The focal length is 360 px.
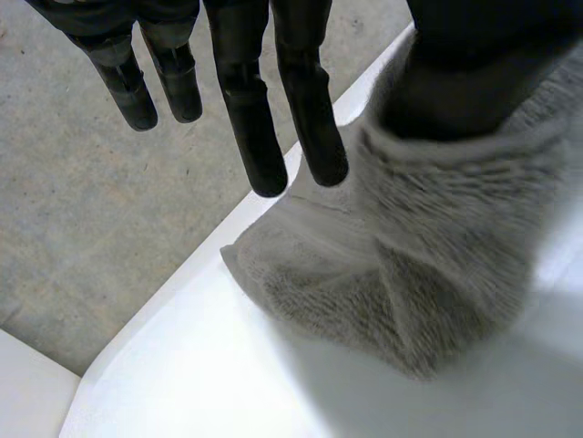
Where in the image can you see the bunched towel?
(410, 275)

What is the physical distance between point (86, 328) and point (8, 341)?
9.8 cm

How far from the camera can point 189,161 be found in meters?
0.597

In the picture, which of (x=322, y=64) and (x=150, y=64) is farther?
(x=322, y=64)

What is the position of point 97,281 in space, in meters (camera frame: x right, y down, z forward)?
(-0.313, 0.096, 0.572)

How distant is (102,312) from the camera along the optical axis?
579 millimetres

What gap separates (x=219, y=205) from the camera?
0.623 meters

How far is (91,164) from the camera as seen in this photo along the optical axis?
548 millimetres

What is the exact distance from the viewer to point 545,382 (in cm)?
12.5

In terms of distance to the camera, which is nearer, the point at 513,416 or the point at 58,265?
the point at 513,416

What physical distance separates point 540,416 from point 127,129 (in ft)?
1.955

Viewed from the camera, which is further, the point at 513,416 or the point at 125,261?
the point at 125,261

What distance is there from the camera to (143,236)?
587mm

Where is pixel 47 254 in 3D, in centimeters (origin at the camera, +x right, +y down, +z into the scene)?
(-37.5, 4.9, 54.3)

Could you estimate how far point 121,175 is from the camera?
1.853 ft

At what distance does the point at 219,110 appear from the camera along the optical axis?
603 mm

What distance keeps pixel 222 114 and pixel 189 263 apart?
25.5 centimetres

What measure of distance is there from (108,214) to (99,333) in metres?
0.196
